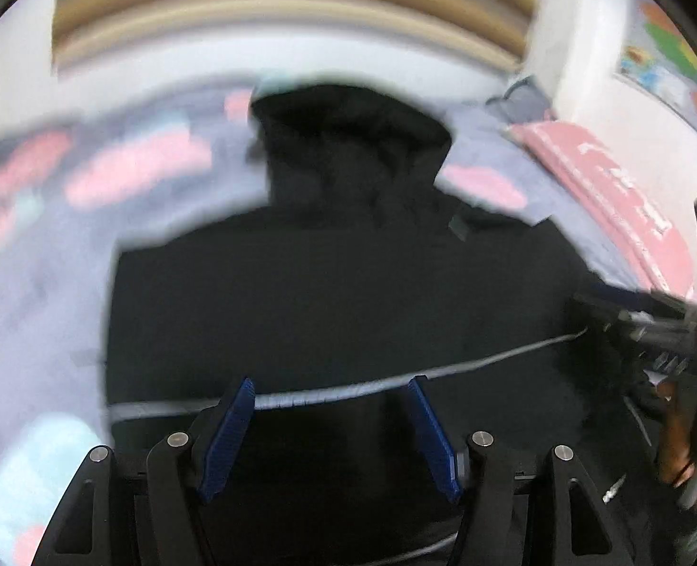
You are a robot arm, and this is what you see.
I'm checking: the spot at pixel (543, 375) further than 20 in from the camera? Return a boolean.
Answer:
False
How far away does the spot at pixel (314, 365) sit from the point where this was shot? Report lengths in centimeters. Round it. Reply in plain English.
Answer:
In this image, the depth of the spot at pixel (314, 365) is roughly 16 cm.
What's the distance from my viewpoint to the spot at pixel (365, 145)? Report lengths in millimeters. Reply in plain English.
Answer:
Along the camera's viewing axis, the spot at pixel (365, 145) is 380 mm out.
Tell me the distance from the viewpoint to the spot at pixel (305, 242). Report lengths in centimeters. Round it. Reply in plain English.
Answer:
In camera coordinates, the spot at pixel (305, 242) has a depth of 22 cm.
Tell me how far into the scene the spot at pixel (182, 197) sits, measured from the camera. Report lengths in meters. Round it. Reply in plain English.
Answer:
The spot at pixel (182, 197) has a depth from the camera of 0.28 m.
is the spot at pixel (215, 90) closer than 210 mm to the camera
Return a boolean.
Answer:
False
